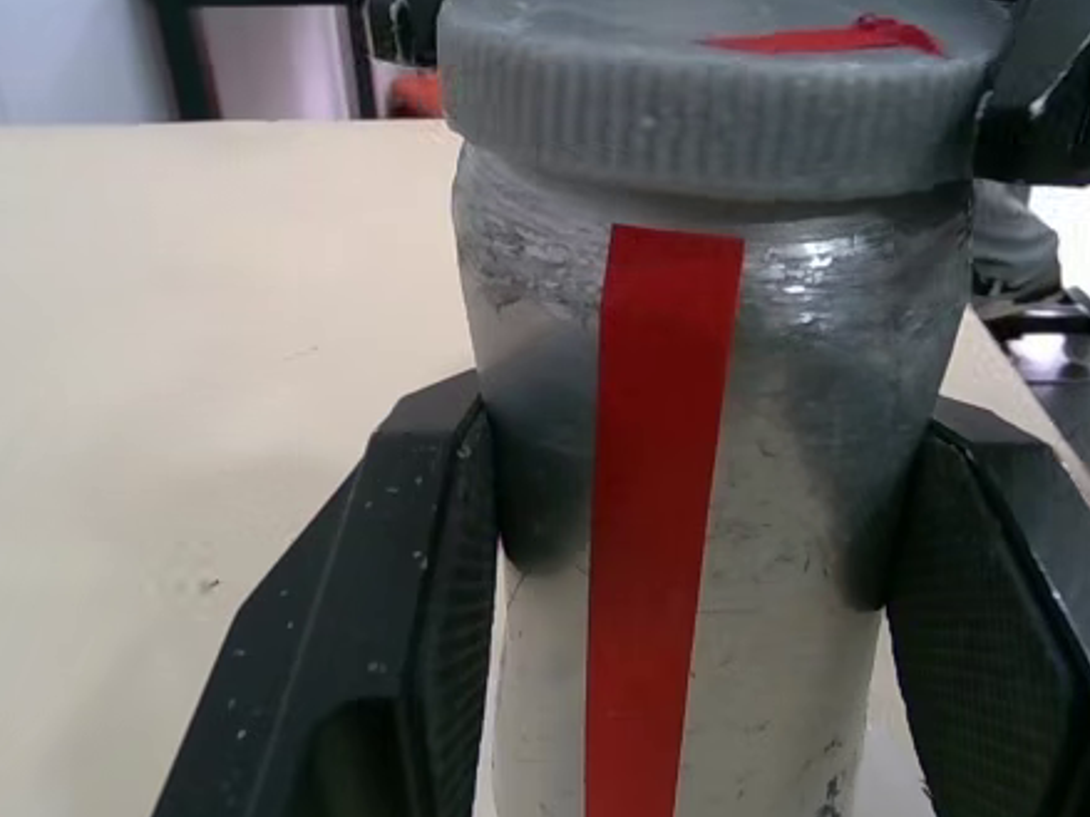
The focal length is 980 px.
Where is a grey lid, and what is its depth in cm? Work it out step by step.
Pixel: (584, 70)
Edge pixels: (440, 44), (982, 89)
Size in the image = sqrt((982 - 440)^2 + (89 - 44)^2) = 544 px
True size: about 3.8 cm
Depth = focal length * true size / size in the image = 980 * 3.8 / 544 = 6.8 cm
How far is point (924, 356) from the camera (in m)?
0.08
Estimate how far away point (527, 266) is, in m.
0.07
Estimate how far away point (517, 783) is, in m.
0.10
